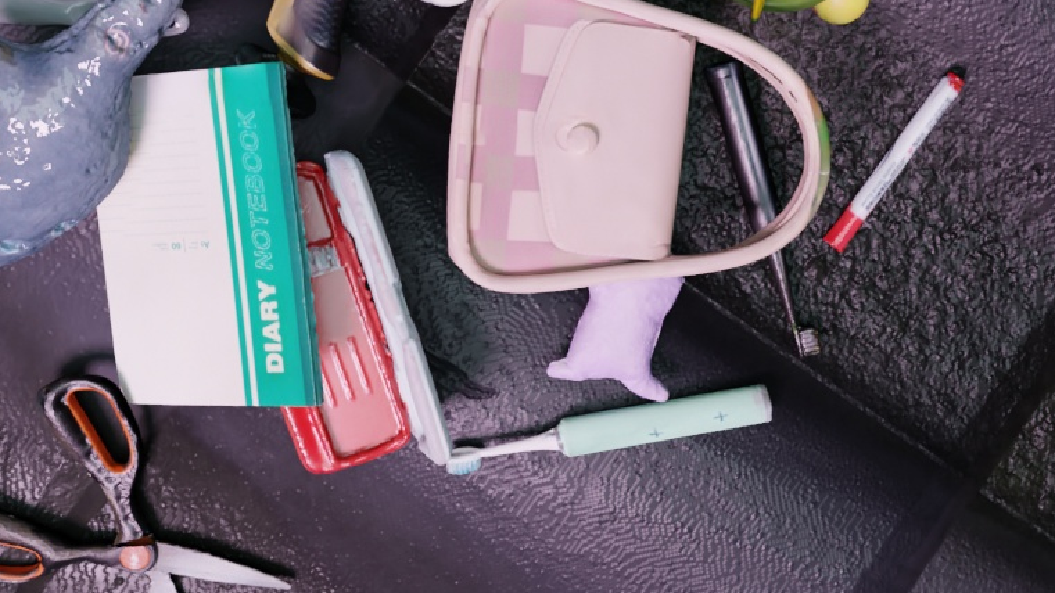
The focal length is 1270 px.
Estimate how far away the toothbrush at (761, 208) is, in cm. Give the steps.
Opposite edges: (720, 64), (803, 356)
Real size parallel to the image plane ≈ 20.6 cm
Apparent size = √((803 - 720)² + (356 - 64)²) = 304 px
Depth = focal length · real size / apparent size = 1270 · 20.6 / 304 = 86.1 cm
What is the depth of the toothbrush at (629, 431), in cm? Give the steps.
Opposite edges: (448, 459), (772, 402)
Real size parallel to the image plane ≈ 22.2 cm
Apparent size = √((772 - 448)² + (459 - 402)²) = 329 px
Depth = focal length · real size / apparent size = 1270 · 22.2 / 329 = 85.7 cm
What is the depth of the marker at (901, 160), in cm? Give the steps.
Opposite edges: (961, 71), (832, 247)
Real size parallel to the image plane ≈ 15.0 cm
Apparent size = √((961 - 832)² + (247 - 71)²) = 218 px
Depth = focal length · real size / apparent size = 1270 · 15.0 / 218 = 87.4 cm
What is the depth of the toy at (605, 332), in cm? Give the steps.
Opposite edges: (547, 374), (681, 278)
Real size parallel to the image plane ≈ 11.0 cm
Apparent size = √((681 - 547)² + (374 - 278)²) = 165 px
Depth = focal length · real size / apparent size = 1270 · 11.0 / 165 = 84.7 cm
